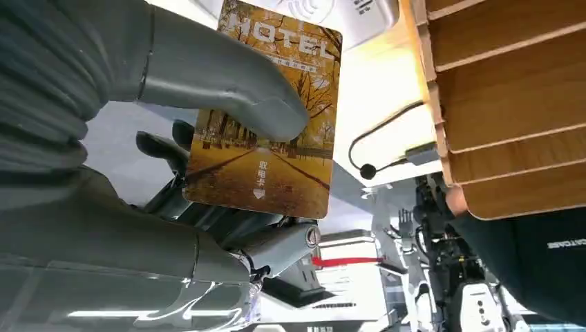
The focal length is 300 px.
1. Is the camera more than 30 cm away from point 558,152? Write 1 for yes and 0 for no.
0
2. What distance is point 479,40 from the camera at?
~12.6 cm.
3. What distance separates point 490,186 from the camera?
~20.3 cm.
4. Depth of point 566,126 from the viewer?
~14.0 cm.
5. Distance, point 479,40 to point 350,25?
~7.5 cm.
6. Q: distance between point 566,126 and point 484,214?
~7.9 cm.
